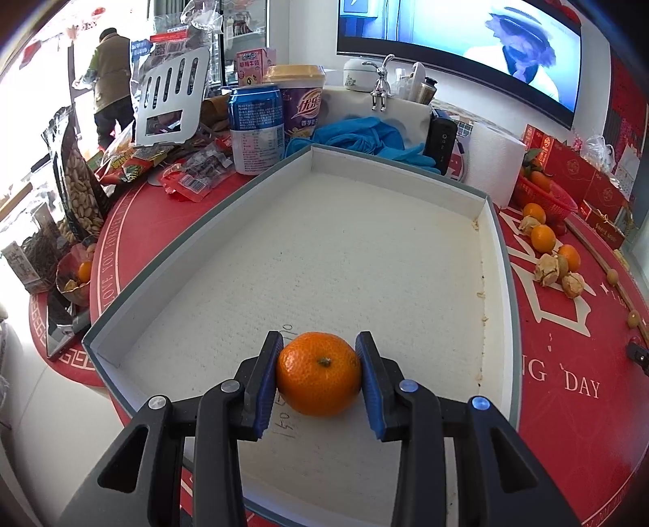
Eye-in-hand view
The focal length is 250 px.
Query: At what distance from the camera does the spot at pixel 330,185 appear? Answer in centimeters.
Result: Around 25.9 cm
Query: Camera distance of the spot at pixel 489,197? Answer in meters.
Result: Around 0.204 m
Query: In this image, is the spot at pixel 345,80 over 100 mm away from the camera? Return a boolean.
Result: True
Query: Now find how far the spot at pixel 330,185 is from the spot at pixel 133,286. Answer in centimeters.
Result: Around 21.4 cm
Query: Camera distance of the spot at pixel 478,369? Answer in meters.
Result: Around 0.121 m
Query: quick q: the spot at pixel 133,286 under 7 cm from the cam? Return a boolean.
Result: False
